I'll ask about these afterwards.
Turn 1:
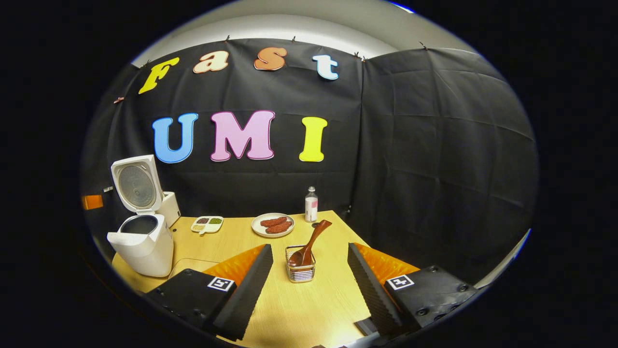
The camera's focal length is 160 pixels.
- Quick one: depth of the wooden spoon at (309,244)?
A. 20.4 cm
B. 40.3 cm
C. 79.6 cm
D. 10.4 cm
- B
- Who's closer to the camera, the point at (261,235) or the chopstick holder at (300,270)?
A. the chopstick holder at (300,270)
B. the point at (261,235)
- A
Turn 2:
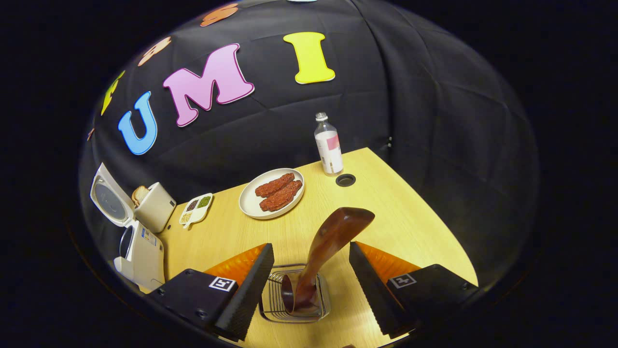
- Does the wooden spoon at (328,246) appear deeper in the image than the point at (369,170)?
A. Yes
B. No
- B
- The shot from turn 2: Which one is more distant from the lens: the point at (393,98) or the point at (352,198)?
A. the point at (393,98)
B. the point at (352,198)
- A
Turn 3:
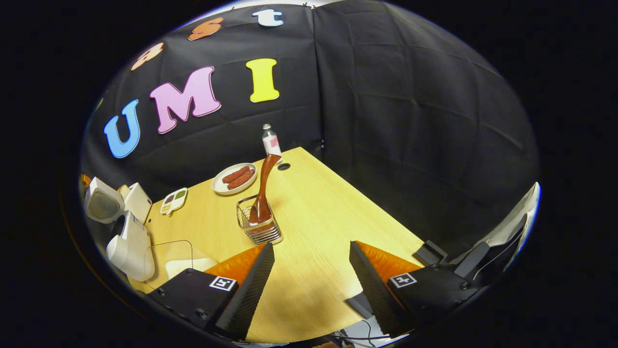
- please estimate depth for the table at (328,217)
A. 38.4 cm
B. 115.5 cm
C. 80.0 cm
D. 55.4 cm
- A
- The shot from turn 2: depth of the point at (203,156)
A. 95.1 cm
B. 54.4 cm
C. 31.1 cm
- B
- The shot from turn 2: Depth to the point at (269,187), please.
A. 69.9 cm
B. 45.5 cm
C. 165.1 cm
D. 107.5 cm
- B
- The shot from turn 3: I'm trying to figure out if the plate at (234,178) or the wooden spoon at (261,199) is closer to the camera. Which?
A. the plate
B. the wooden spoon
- B
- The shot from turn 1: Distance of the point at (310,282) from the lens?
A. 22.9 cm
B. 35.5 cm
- B
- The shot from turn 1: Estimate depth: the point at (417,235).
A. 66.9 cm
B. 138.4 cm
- A
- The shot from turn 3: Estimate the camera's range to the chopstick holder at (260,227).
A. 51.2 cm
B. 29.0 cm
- B
